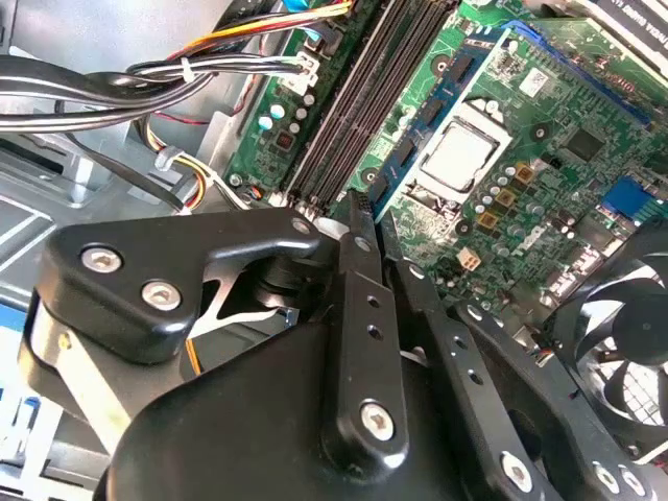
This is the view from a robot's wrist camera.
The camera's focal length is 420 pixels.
Input: Point (342, 396) is it farther from camera than point (260, 280)?
Output: No.
Input: Point (495, 30) is it farther from camera than point (502, 96)?
Output: No.
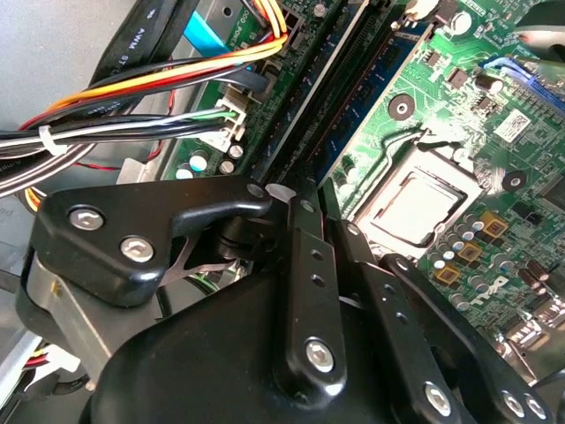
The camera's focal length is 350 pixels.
Input: Point (96, 16) is it farther from camera than point (66, 104)?
Output: Yes.
Input: Point (113, 309) is it farther from camera than point (142, 117)?
Output: No.
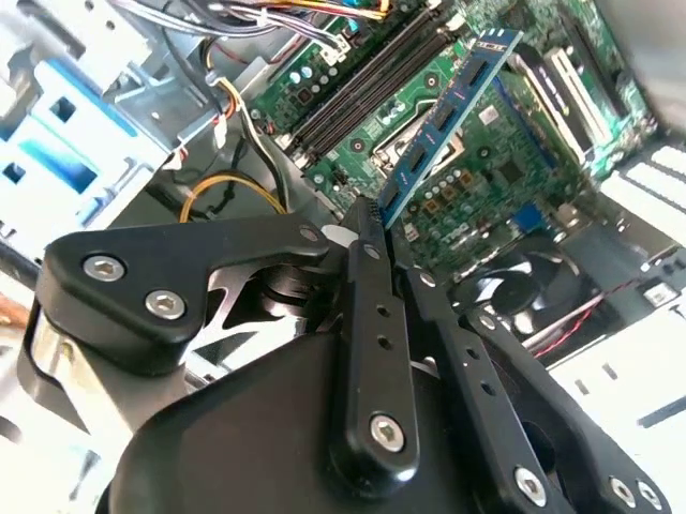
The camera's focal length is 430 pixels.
Input: Point (666, 321) is it farther from camera than point (533, 477)?
Output: Yes.
Input: Point (162, 58) is it farther from camera than point (189, 345)?
Output: Yes.
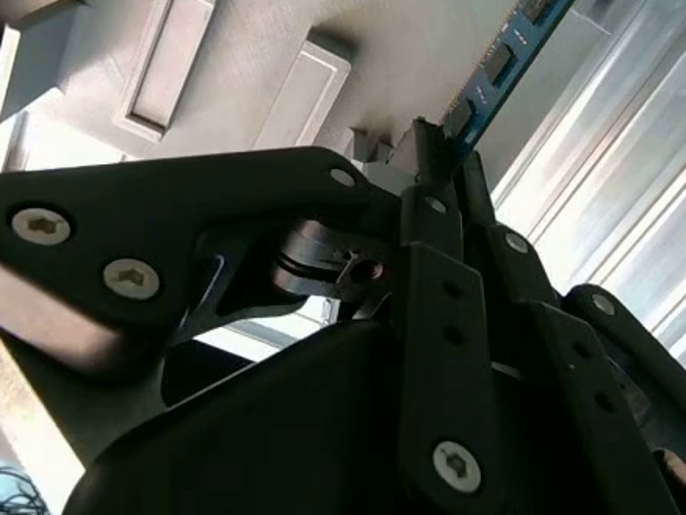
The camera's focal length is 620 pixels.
Input: Point (371, 227) is it farther from camera than point (393, 7)?
Output: No.
Input: Point (663, 0) is it farther from camera than point (450, 321)?
Output: Yes.
